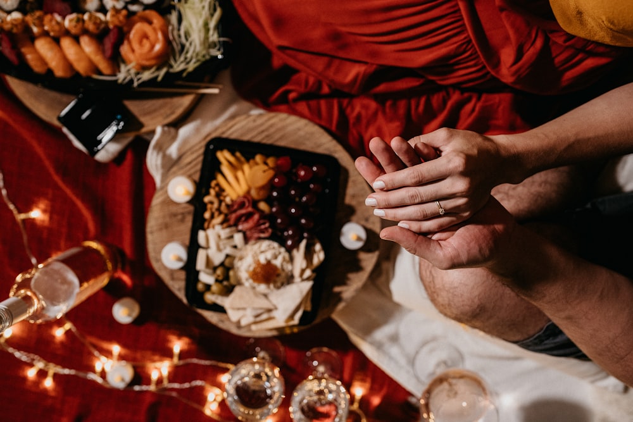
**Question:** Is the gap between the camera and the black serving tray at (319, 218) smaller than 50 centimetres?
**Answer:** No.

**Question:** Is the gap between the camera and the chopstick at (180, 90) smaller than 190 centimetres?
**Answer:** Yes.

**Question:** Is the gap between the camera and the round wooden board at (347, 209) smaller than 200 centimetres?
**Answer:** Yes.

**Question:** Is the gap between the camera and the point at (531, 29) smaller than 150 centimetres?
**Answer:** Yes.

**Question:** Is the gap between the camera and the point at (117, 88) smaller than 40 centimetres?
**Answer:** No.

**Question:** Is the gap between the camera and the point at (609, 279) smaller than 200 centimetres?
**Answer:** Yes.

